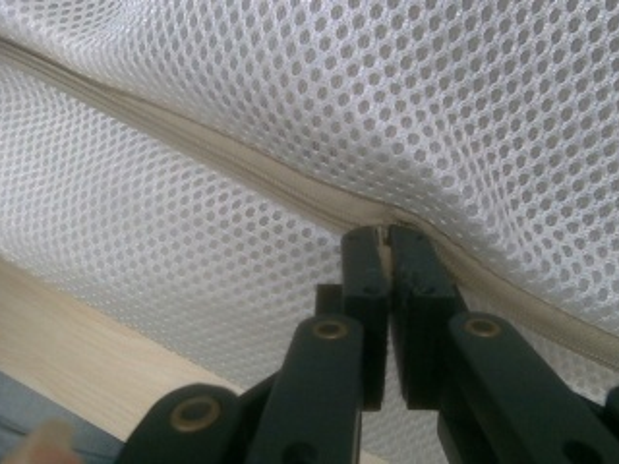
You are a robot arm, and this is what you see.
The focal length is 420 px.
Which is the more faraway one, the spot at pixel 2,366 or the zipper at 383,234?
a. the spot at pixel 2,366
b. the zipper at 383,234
a
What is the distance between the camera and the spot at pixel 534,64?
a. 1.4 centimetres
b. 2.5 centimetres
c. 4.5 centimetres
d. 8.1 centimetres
d
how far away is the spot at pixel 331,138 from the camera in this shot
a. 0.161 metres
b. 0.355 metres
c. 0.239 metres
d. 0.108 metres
d
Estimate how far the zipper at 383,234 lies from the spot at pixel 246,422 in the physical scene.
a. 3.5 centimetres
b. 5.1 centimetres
b
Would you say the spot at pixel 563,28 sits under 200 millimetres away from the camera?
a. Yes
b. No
a
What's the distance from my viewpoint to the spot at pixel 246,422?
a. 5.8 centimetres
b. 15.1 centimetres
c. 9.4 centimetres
a
